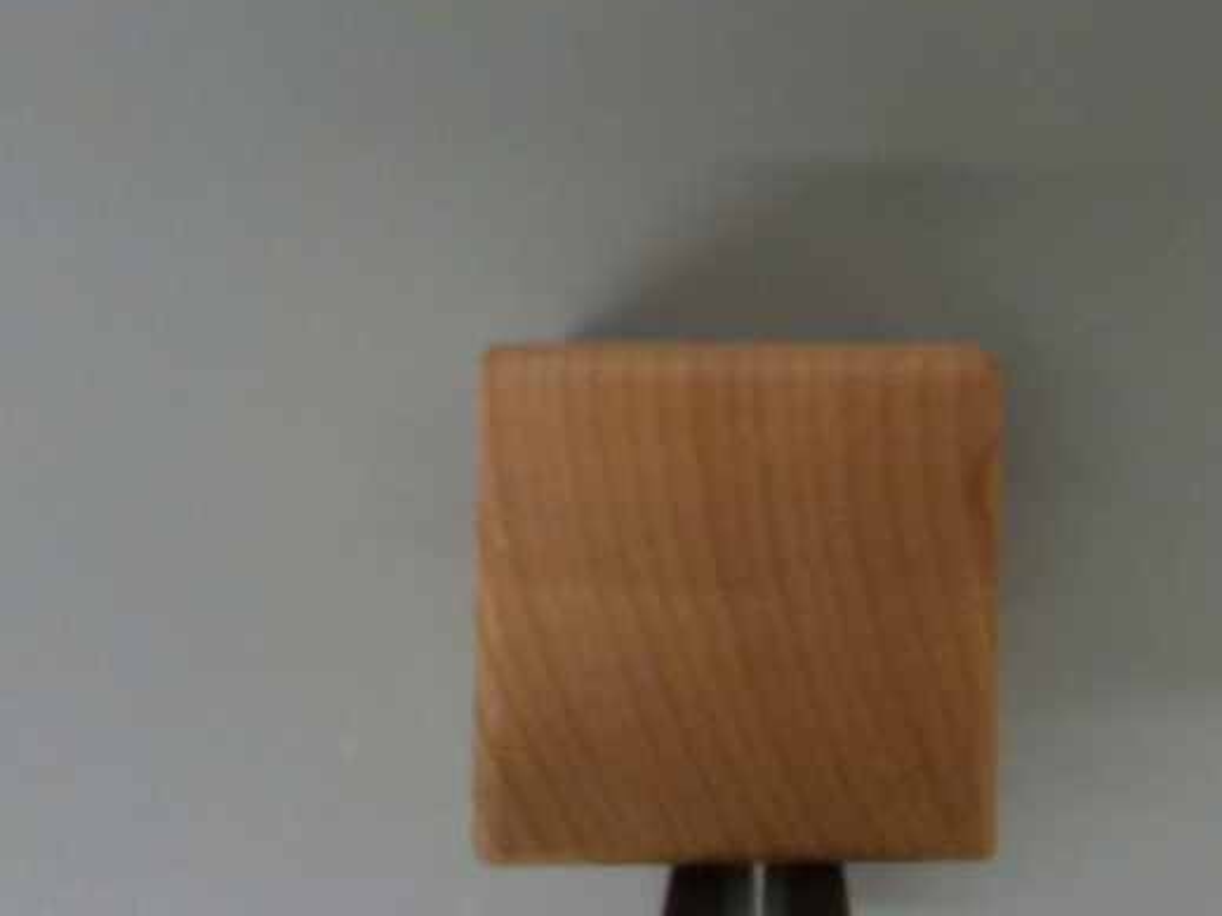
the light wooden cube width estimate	1.7 in
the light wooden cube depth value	4.6 in
